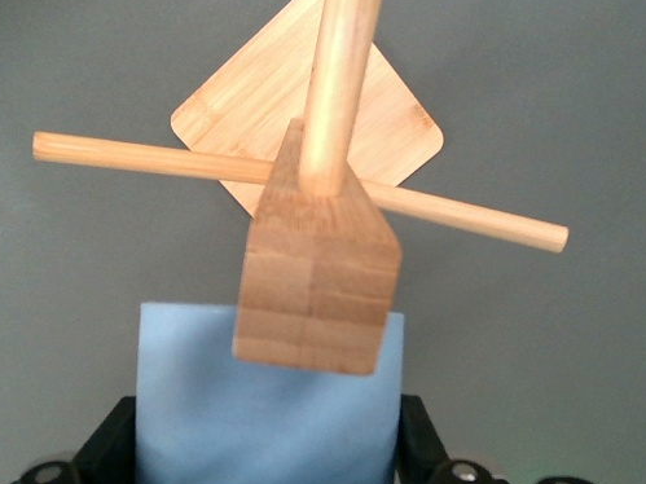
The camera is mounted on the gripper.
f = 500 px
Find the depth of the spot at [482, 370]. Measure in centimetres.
approximately 47.7 centimetres
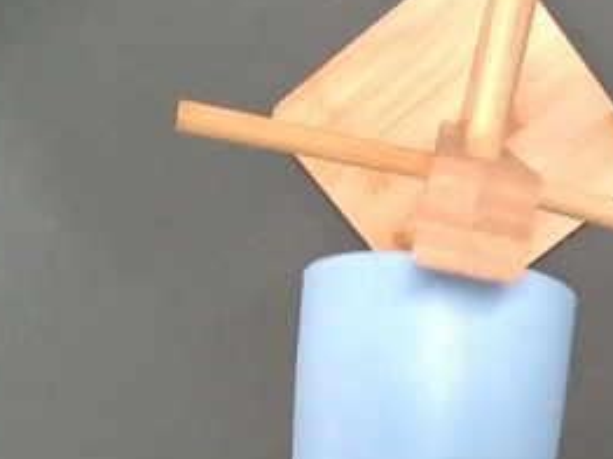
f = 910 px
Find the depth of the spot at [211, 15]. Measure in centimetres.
approximately 54.0 centimetres
